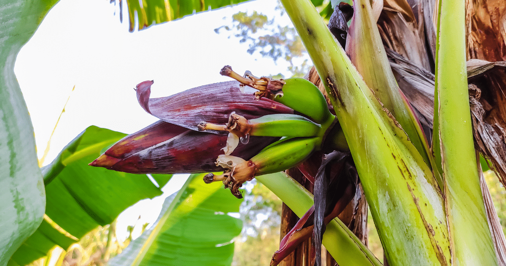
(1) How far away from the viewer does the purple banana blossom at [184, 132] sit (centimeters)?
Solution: 35.5 cm
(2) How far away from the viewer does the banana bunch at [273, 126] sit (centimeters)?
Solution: 33.0 cm
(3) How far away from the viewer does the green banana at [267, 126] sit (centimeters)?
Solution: 32.6 cm
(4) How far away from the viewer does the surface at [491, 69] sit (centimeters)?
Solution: 36.2 cm
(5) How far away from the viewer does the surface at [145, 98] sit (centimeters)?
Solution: 36.3 cm
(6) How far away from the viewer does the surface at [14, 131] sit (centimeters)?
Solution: 29.5 cm
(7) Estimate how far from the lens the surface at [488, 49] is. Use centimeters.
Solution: 43.3 cm
